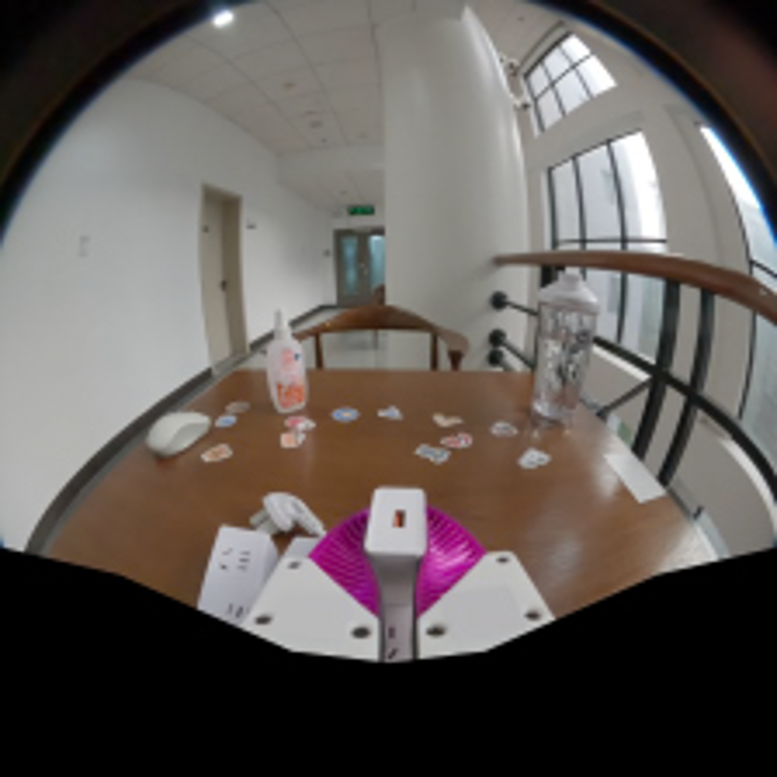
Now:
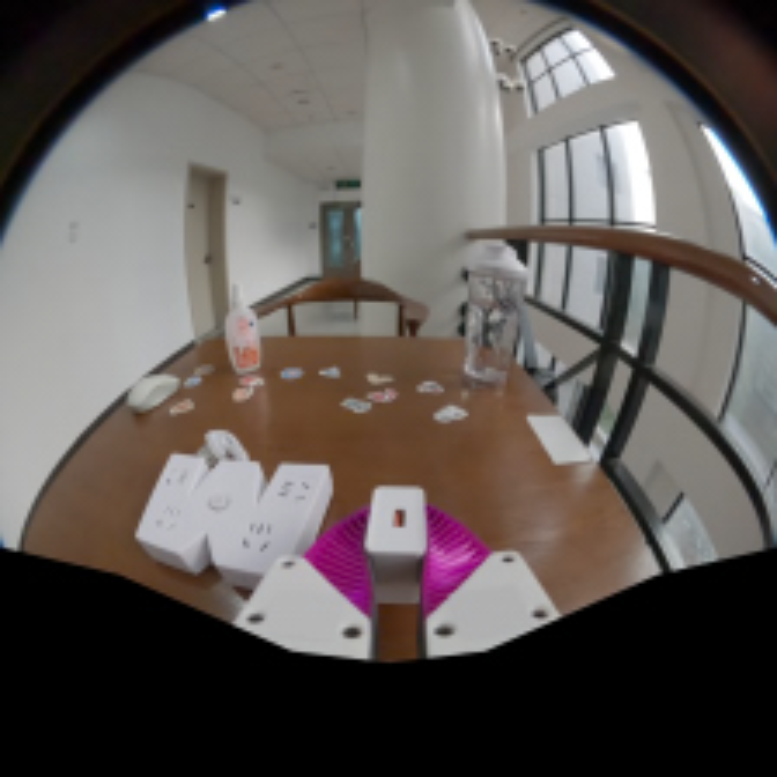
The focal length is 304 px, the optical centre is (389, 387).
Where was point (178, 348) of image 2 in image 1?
[192, 376]
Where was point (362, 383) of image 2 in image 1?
[430, 425]
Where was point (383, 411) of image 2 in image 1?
[463, 458]
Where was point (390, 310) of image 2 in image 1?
[422, 340]
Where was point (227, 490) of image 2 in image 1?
hidden
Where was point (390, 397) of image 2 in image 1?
[466, 441]
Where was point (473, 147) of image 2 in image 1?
[496, 169]
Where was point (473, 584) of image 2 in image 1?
on the gripper
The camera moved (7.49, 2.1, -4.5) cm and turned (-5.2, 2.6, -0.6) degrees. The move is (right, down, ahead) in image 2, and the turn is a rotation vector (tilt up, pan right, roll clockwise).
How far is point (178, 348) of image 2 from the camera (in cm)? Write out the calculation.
Same point in image 1: (192, 376)
Lens distortion: too large to triangulate
Depth ≈ 249.5 cm
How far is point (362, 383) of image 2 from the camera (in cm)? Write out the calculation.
Same point in image 1: (430, 425)
Lens distortion: small
Without the rotation = (430, 425) rotated by (5.2, -2.6, 0.6) degrees = (416, 397)
Parallax in x = 416 − 362 = 54 px
Pixels from centre = 416 − 389 = 27 px
Depth = (focal length × move right − pixels from centre × move ahead) ÷ parallax = (304 × 7.49 − 27 × (-4.5)) ÷ 54 = (2276.96 − (-121.5)) ÷ 54 = 2398.46 ÷ 54 = 44.4 cm
